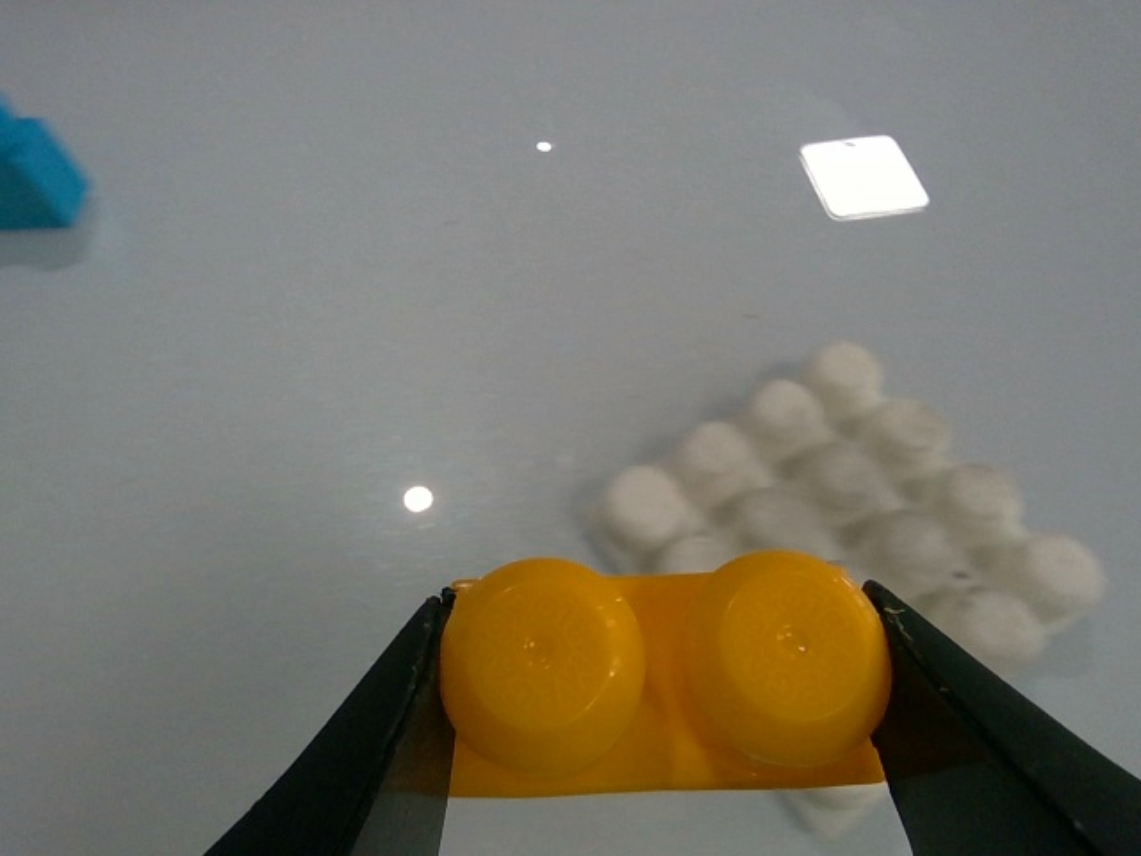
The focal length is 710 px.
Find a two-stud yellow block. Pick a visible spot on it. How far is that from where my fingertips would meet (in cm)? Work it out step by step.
Where the fingertips would meet: pixel (633, 588), depth: about 10.2 cm
Two-stud yellow block: pixel (738, 676), depth: about 8.5 cm
Ahead = object depth - fingertip depth = 8.5 - 10.2 = -1.7 cm
Right of the fingertips: about 1.1 cm
Down from the fingertips: about 0.7 cm
Total distance = sqrt(ahead^2 + right^2 + down^2) = sqrt((-1.7)^2 + 1.1^2 + 0.7^2) = 2.1 cm
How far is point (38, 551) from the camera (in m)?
0.266
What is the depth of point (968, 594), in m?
0.231
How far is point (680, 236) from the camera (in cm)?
35.0
